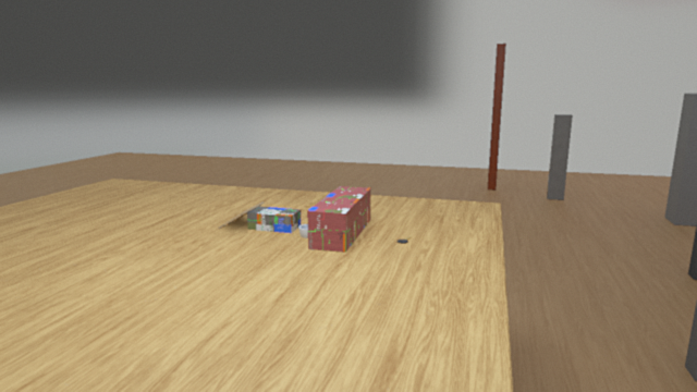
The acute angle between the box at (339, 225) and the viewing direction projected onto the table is 15 degrees.
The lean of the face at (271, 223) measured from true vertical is 0 degrees.
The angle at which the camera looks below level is 13 degrees.
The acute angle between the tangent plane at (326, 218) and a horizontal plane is 90 degrees.
